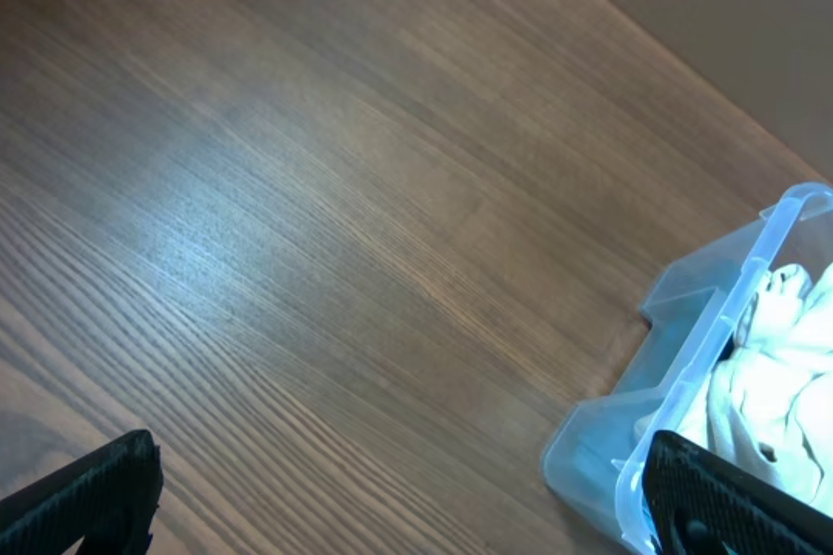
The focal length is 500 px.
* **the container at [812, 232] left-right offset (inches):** right by 11.3
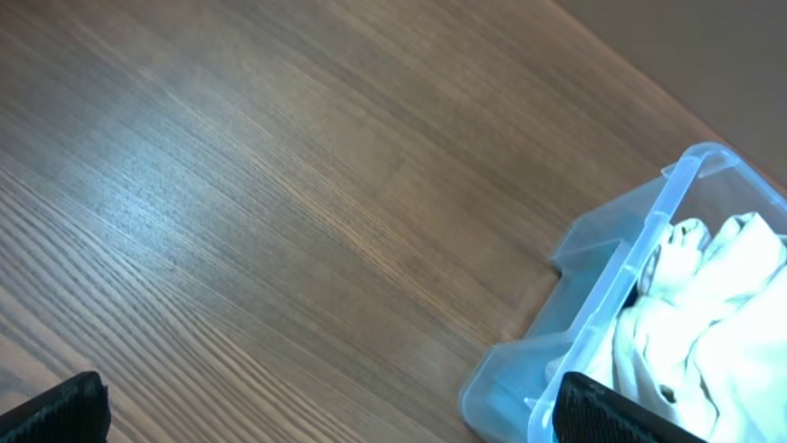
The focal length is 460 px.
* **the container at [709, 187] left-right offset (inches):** right by 11.3
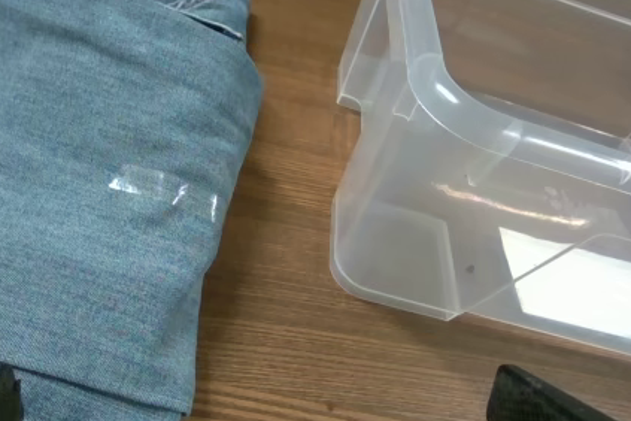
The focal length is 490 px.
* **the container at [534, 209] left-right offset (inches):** right by 4.4
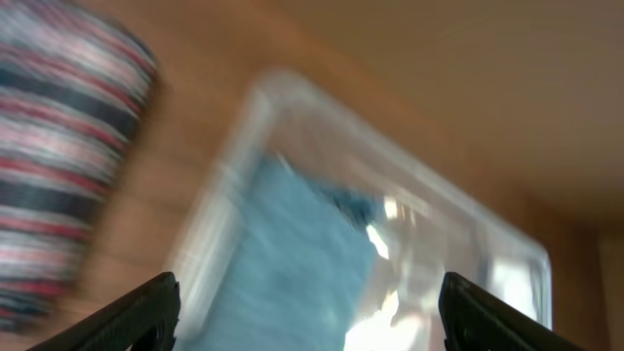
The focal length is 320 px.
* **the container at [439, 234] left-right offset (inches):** right by 7.6
